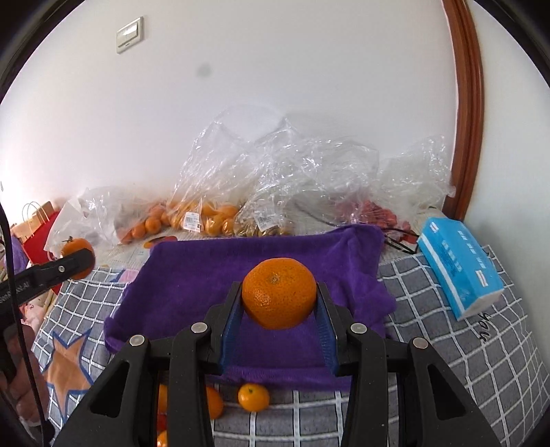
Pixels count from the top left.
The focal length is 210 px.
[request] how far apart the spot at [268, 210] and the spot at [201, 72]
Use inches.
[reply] Looks like 12.9 in.
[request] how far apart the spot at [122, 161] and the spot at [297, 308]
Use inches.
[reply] Looks like 23.4 in.
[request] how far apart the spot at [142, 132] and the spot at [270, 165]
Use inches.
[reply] Looks like 13.5 in.
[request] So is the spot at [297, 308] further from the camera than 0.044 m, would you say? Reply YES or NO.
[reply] YES.
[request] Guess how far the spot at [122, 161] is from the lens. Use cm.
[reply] I'd say 43.2 cm.
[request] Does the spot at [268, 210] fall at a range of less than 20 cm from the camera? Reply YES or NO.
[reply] NO.
